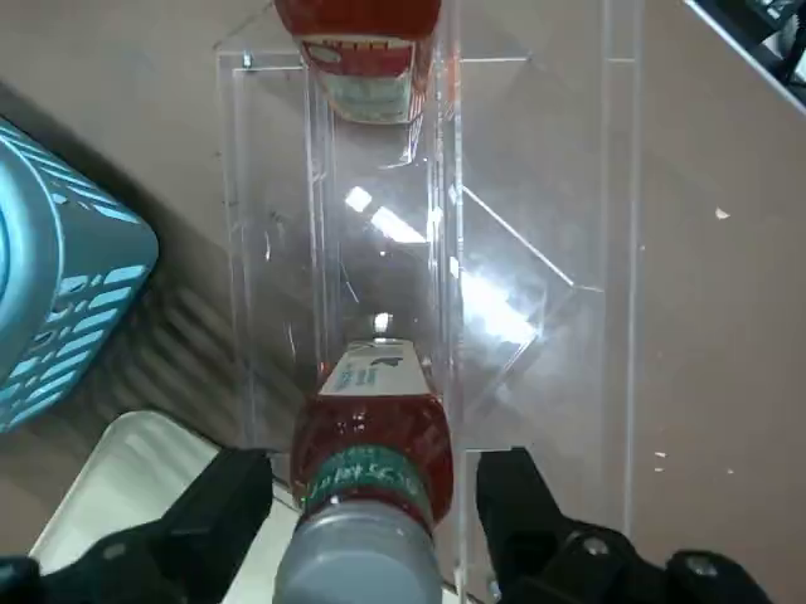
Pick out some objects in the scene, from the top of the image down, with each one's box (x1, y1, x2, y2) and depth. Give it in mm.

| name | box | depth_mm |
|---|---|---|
| red sauce bottle | [276, 0, 441, 123] | 189 |
| clear acrylic rack | [218, 0, 641, 600] | 374 |
| blue plastic basket | [0, 120, 157, 432] | 247 |
| red sauce bottle | [291, 340, 453, 534] | 174 |

